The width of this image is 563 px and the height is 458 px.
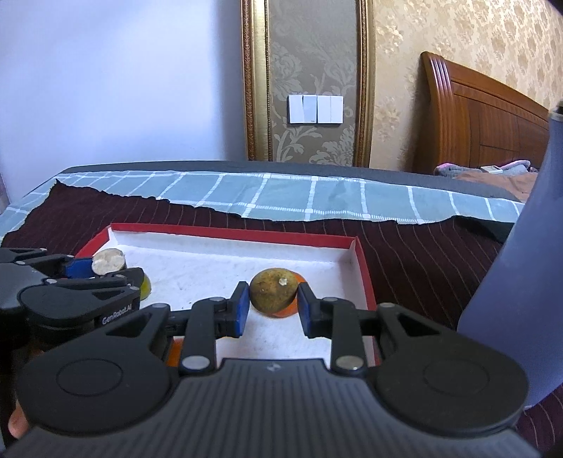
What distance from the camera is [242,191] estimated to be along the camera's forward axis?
0.46 metres

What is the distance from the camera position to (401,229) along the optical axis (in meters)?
0.34

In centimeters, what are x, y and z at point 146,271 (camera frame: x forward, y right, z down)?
(27.8, -14.8, 5.6)

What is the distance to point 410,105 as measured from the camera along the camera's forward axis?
80.8 centimetres

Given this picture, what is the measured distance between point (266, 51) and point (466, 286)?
735mm

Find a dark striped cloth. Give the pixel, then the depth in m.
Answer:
[422, 260], 0.281 m

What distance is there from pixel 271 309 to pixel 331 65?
786mm

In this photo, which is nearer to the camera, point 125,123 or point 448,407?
point 448,407

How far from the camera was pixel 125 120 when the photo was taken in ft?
2.58

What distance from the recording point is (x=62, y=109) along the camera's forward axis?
2.325 ft

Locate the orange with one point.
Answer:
[299, 280]

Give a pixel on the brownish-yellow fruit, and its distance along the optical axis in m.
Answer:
[272,294], 0.133 m

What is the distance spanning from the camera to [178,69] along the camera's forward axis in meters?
0.72

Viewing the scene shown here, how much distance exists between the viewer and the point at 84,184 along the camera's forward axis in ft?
1.80

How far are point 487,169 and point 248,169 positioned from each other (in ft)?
3.18

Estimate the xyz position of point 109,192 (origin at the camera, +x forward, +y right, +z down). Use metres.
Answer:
(0.494, -0.357, -0.068)

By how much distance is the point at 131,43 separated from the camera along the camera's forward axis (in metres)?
0.65

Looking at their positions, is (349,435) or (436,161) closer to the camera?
(349,435)

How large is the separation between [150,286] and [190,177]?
0.32m

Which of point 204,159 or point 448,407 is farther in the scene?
point 204,159

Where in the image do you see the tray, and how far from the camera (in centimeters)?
[362, 274], 23.6 centimeters
